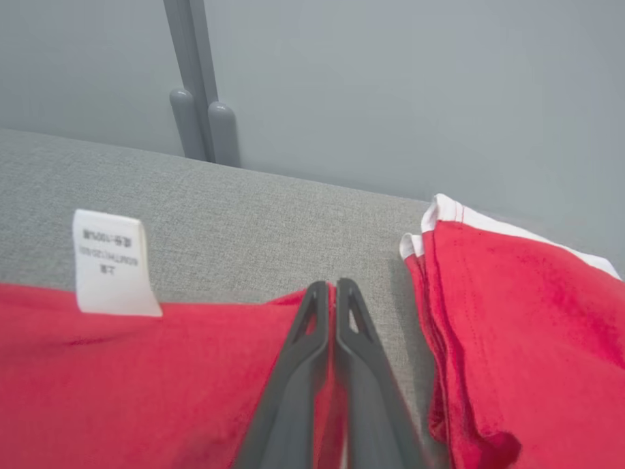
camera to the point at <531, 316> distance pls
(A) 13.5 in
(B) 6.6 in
B
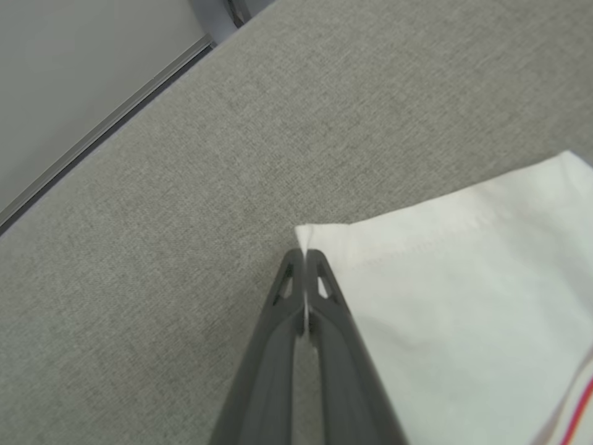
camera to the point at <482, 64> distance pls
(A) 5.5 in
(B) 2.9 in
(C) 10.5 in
A
